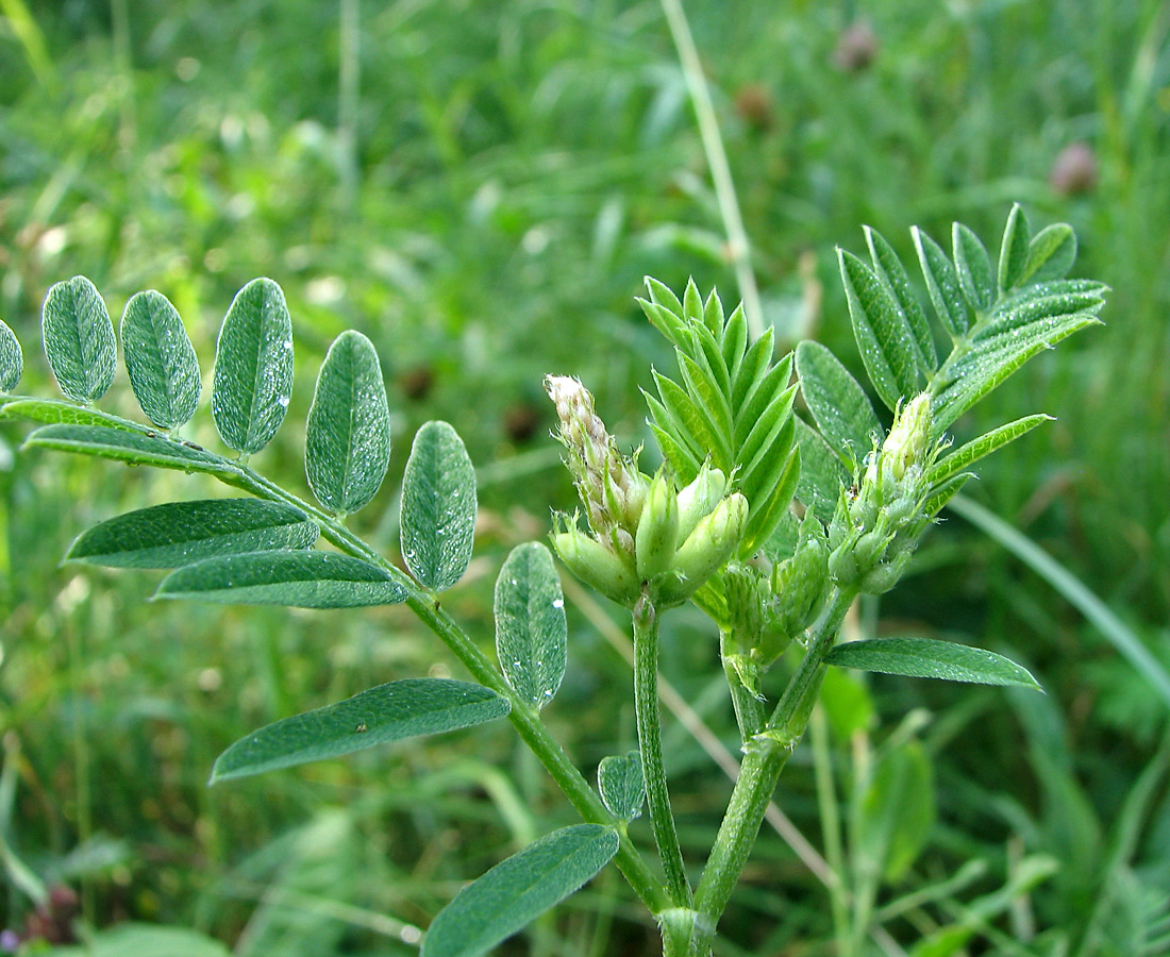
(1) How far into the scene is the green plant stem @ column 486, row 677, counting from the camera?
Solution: Maybe 0.174 m.
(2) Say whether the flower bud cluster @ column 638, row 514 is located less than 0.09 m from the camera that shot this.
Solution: No
